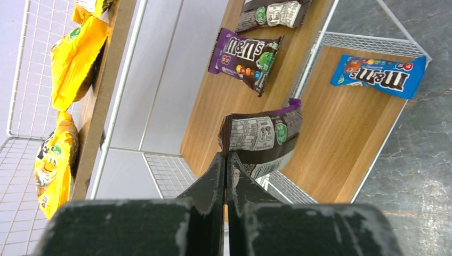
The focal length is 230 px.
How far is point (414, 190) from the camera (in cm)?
33.7
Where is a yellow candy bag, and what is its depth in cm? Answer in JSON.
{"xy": [75, 50], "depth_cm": 14.8}
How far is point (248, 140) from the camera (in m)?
0.15
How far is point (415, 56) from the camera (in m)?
0.34
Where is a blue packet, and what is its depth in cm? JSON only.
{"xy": [393, 77], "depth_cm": 34.7}
